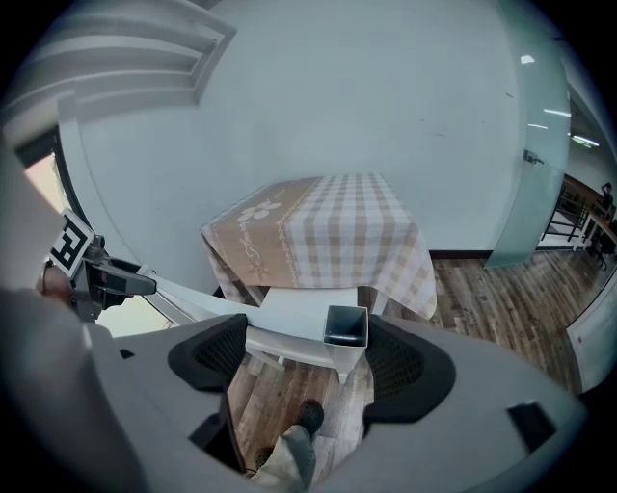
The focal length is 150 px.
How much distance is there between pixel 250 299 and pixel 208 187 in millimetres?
990

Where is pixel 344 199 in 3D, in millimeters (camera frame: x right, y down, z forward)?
(128, -154, 482)

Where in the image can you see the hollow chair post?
(346, 326)

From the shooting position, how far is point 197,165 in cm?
88.5

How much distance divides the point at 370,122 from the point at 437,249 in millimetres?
1079

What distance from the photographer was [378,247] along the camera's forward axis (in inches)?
15.04

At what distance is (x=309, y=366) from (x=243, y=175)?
4.528ft

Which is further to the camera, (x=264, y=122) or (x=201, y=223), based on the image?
(x=201, y=223)

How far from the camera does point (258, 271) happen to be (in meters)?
0.58

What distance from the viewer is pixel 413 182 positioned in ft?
2.56

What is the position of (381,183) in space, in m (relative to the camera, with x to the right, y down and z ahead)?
(0.327, -0.271, 0.580)

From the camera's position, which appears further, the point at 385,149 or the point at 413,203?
the point at 413,203

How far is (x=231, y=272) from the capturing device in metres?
0.71

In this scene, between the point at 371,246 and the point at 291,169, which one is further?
the point at 291,169

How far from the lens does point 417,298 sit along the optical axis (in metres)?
0.37

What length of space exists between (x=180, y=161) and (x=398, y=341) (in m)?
1.32

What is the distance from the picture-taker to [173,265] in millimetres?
757

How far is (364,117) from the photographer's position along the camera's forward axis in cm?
65.3
